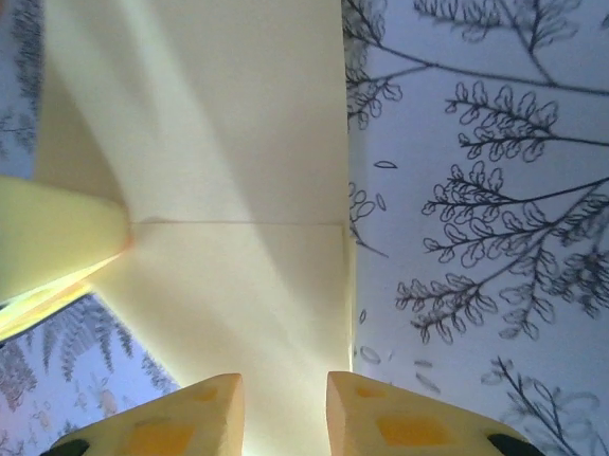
- I need the distance from the fingertips to the folded pale-yellow paper located at x=235, y=141. I need it in cm. Number only.
= 6.4
